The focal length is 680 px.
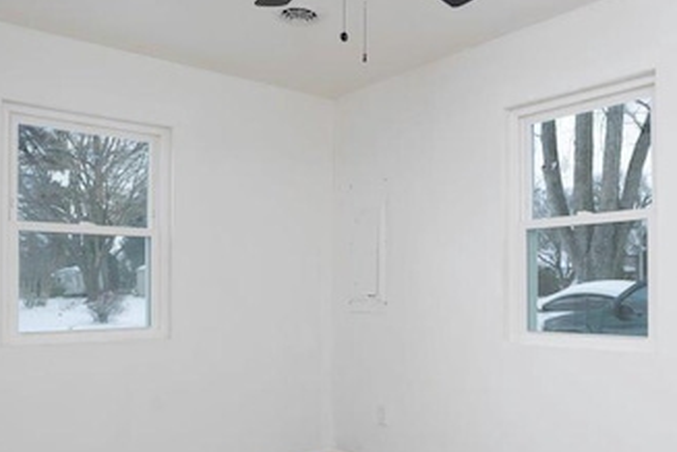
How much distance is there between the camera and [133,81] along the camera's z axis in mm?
3972

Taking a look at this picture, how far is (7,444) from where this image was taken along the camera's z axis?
3441mm

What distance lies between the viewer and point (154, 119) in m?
4.03

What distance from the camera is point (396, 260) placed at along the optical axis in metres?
4.08

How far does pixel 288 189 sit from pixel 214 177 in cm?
51

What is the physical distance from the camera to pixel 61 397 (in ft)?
11.9

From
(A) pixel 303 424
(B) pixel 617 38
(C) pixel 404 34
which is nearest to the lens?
(B) pixel 617 38

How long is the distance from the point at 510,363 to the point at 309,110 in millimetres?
2232

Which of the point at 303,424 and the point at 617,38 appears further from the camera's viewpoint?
the point at 303,424

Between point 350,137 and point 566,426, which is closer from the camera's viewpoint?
point 566,426

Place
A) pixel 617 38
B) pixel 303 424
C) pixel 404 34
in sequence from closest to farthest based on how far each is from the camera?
1. pixel 617 38
2. pixel 404 34
3. pixel 303 424

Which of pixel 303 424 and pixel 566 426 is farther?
pixel 303 424

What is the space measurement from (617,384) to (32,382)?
283 centimetres

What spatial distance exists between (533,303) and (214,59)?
2.22 m

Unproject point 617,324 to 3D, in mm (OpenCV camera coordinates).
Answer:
(1268, 445, 2937)

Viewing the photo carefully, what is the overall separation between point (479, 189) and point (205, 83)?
1767 mm

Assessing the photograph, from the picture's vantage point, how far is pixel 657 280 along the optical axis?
272 cm

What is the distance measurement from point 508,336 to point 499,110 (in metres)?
1.15

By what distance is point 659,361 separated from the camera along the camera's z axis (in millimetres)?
2643

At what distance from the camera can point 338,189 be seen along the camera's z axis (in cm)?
465

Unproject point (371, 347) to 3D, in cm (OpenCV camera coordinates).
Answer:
(22, 77, 423)

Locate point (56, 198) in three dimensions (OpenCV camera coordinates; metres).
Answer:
(-1.46, -0.13, 3.83)

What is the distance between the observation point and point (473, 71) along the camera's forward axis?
365cm
